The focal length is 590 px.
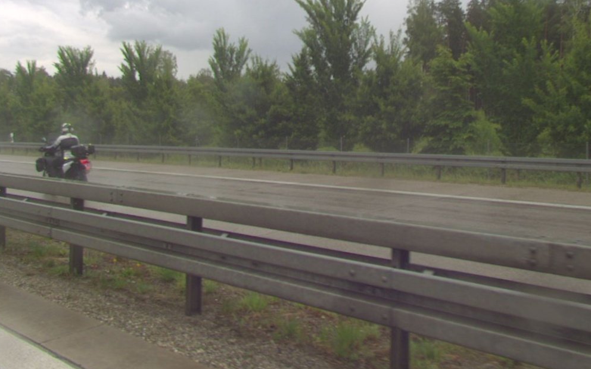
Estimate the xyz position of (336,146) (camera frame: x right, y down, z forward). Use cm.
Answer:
(168, -151, 2423)

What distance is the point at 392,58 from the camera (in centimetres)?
2125

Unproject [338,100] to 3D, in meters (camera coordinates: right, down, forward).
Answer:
(1.72, -3.28, 23.68)

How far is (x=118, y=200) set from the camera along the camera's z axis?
12486mm

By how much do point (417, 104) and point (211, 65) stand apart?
11.3 metres

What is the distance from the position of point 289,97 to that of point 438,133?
8192 mm

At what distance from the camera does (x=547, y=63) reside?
1782 centimetres

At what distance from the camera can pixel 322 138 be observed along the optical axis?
1003 inches

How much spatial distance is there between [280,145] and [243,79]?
331 cm

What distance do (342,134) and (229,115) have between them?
6.27 meters

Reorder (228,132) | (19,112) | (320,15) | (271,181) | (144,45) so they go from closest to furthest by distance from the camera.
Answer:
1. (271,181)
2. (320,15)
3. (228,132)
4. (144,45)
5. (19,112)

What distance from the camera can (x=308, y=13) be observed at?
78.3 ft

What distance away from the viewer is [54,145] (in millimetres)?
40480

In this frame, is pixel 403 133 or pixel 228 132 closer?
pixel 403 133

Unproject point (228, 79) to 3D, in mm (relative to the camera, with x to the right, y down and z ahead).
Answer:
(-3244, -4942, 28600)

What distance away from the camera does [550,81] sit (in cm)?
1782

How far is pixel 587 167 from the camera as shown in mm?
14299

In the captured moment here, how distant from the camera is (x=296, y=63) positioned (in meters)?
25.7

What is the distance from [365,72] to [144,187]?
12594 mm

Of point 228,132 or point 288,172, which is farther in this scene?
point 228,132

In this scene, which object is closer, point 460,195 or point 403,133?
point 460,195

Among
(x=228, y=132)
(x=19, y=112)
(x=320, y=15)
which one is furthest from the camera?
(x=19, y=112)

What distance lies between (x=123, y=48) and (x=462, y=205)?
2633cm
